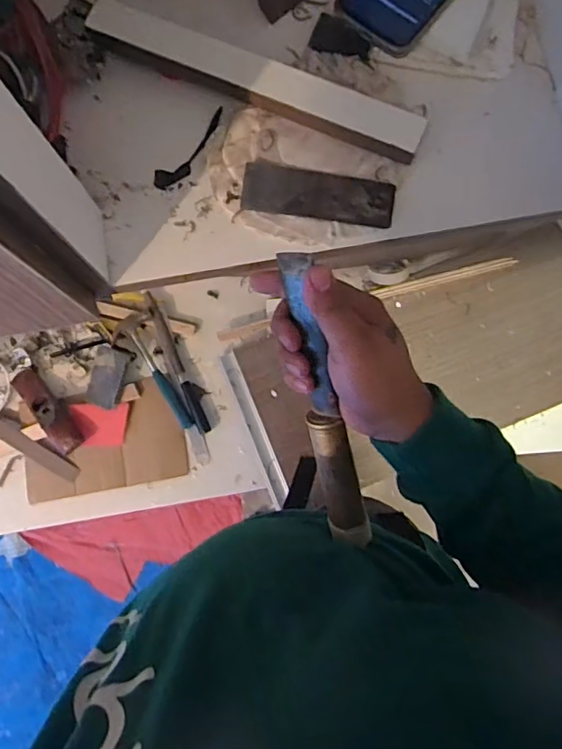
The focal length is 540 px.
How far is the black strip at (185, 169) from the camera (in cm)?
49.0
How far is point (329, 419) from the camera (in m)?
0.390
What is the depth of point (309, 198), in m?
0.469
